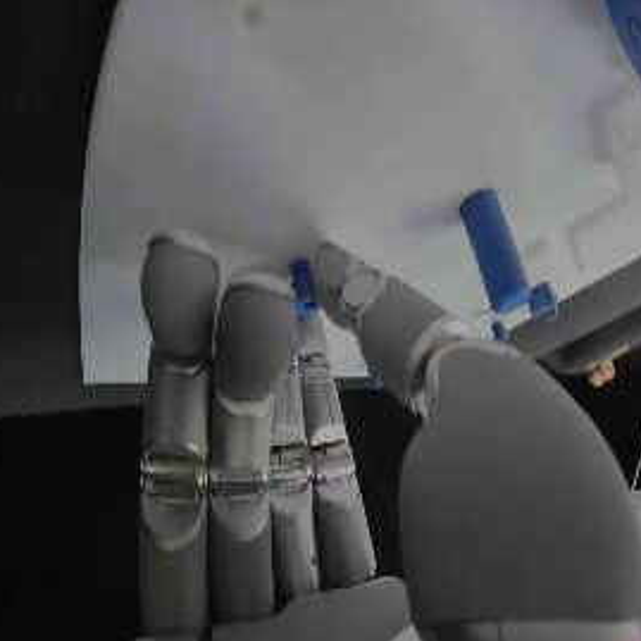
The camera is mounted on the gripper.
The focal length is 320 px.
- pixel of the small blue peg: (306, 291)
